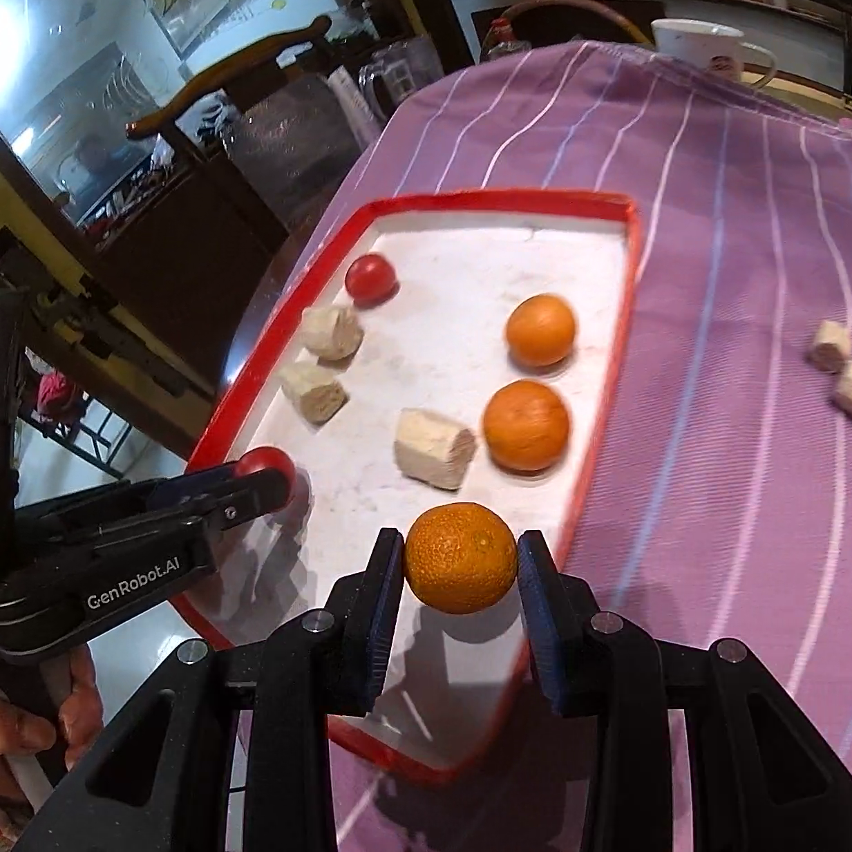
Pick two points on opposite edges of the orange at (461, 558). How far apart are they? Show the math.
True size ~ 3.2 cm
Edges: (461, 502), (461, 614)
Size in pixels = 614 - 502 = 112 px
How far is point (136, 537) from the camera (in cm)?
9.2
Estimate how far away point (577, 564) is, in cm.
15.2
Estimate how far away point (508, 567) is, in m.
0.11
